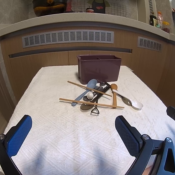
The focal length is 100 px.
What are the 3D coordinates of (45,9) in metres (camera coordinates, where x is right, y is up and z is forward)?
(-0.296, 0.601, 0.523)

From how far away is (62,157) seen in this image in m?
0.156

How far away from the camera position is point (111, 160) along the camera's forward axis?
6.11 inches

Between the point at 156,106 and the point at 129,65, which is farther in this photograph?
the point at 129,65

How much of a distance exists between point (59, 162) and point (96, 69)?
0.337 meters

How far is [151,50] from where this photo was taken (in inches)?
24.41

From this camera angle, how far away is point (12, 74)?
23.13 inches

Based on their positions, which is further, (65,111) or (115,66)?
(115,66)

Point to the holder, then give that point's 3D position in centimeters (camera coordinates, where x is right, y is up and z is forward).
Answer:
(99, 69), at (4.9, 7.2, 39.3)

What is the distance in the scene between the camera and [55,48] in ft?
1.831

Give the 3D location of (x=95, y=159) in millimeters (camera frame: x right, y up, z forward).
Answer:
(22, -145, 159)

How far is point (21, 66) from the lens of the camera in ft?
1.865

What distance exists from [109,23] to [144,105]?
19.37 inches

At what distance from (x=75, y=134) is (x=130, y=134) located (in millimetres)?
163

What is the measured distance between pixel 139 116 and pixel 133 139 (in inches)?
9.07

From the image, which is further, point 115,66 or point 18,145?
point 115,66

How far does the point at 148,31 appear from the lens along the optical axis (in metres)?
0.517

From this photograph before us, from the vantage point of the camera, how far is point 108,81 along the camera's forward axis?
43.7 cm
